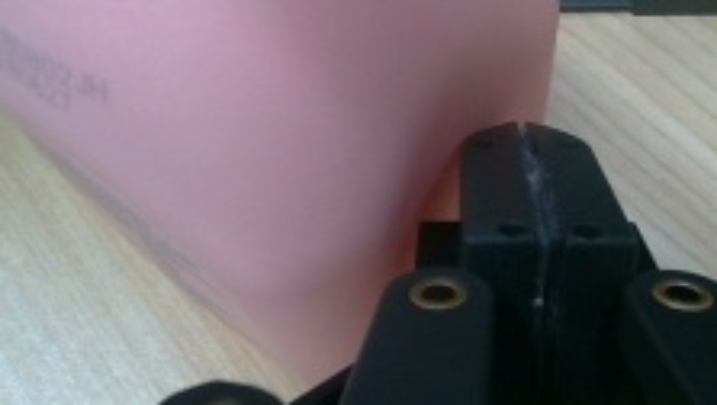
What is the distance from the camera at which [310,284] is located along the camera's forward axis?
0.323 feet

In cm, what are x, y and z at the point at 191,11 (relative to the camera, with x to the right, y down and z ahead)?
(-1.9, -2.2, 8.3)

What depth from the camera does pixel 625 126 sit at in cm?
15.9

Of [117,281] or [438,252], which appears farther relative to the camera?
[117,281]

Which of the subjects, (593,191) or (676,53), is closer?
(593,191)

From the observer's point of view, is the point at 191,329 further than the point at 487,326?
Yes

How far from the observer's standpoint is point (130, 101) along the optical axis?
89mm

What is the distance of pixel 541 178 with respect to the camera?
0.089 m

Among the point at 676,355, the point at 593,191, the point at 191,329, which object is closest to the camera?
the point at 676,355

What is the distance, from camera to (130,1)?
0.084m

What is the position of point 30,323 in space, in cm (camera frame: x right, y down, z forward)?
(-6.8, 2.5, 15.8)

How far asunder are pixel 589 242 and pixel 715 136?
0.101 metres

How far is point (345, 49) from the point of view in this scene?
0.086 m

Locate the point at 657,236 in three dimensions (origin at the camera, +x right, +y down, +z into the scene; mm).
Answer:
(65, 7, 145)

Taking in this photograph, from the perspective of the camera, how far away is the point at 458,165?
10.5cm

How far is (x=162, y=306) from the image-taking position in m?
0.155

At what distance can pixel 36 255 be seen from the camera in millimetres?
166

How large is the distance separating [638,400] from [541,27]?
59 millimetres

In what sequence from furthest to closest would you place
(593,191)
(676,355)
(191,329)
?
(191,329), (593,191), (676,355)

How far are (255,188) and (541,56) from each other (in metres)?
0.051

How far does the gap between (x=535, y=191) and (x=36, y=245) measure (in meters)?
0.124

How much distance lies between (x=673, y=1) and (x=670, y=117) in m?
0.033
